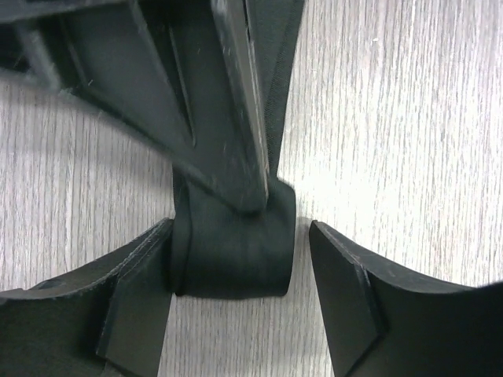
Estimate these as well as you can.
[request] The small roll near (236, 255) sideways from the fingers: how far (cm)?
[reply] 0.4 cm left
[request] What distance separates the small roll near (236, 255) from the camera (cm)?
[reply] About 13.6 cm
